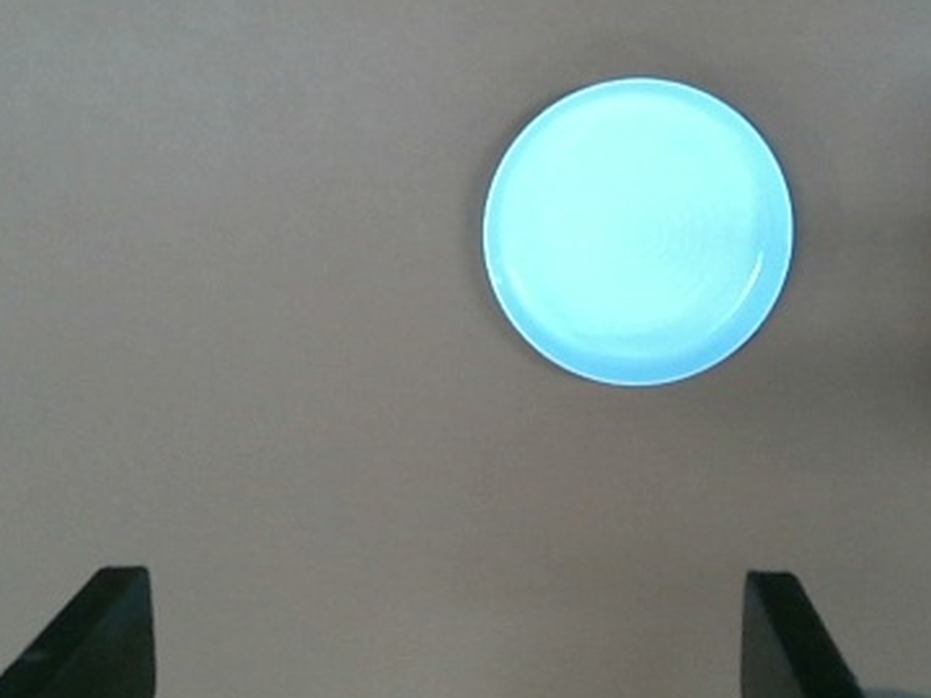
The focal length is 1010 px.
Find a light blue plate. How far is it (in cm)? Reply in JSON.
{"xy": [637, 210], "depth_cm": 61.6}
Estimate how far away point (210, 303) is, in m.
0.633
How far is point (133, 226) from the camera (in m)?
0.628
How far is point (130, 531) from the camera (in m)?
0.650
